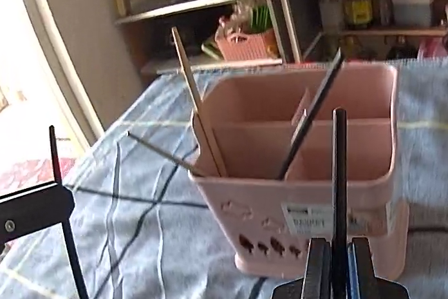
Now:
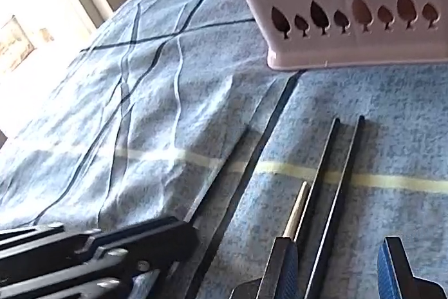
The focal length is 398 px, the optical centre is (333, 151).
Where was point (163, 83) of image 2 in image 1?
[148, 263]
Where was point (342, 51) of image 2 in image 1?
[295, 268]
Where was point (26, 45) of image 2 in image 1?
[0, 99]
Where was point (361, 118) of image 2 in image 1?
out of view
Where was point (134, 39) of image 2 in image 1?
[116, 193]
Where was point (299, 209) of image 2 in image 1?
out of view
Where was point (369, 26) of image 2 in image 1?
hidden
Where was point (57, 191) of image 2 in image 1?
out of view
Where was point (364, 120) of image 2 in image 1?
out of view
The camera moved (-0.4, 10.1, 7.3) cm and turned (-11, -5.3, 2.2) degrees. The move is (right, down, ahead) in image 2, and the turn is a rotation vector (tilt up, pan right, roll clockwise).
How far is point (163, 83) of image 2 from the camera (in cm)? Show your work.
Match in image 1: (148, 263)
Lens distortion: too large to triangulate
Depth by eye ≈ 30.1 cm
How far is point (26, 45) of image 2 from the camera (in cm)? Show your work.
Match in image 1: (0, 99)
Lens distortion: too large to triangulate
Depth by eye ≈ 305.9 cm
